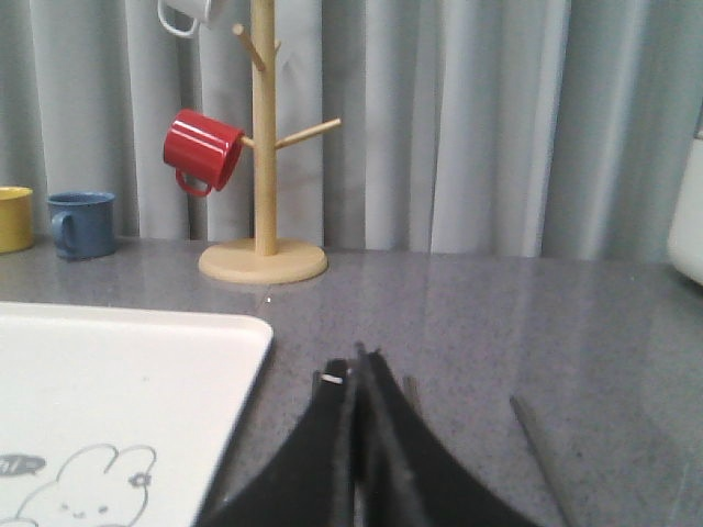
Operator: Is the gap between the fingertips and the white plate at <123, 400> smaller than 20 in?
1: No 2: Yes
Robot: 2
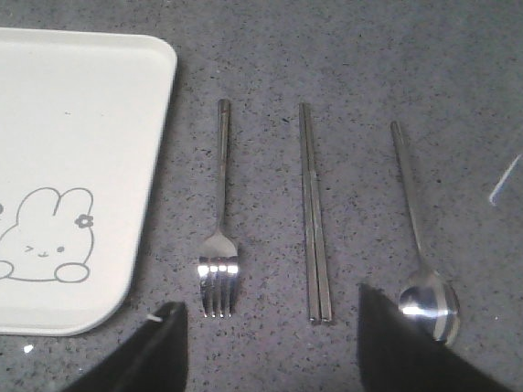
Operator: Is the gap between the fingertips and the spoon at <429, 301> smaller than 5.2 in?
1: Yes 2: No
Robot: 2
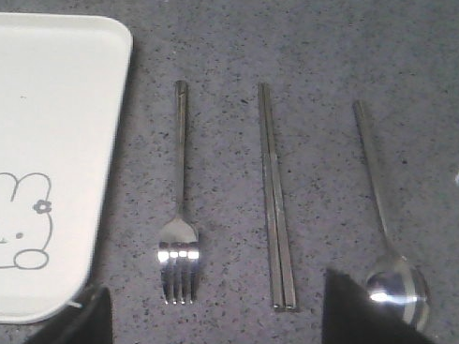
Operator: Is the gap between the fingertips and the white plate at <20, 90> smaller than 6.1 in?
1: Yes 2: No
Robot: 2
